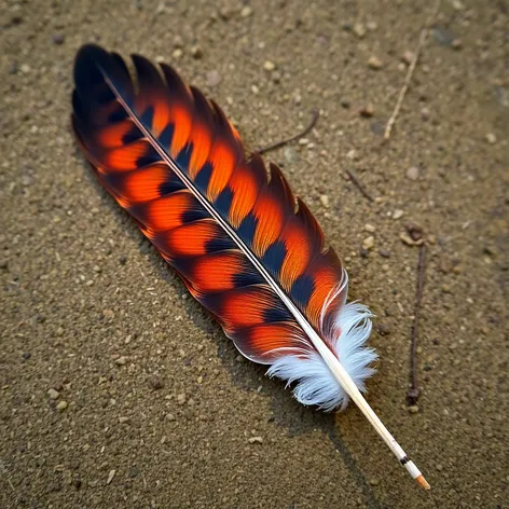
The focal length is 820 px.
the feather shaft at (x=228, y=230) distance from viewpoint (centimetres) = 22
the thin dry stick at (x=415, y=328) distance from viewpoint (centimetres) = 23
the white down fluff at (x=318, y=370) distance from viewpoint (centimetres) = 21
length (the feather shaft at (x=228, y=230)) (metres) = 0.15
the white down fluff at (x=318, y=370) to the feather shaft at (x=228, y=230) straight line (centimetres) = 4
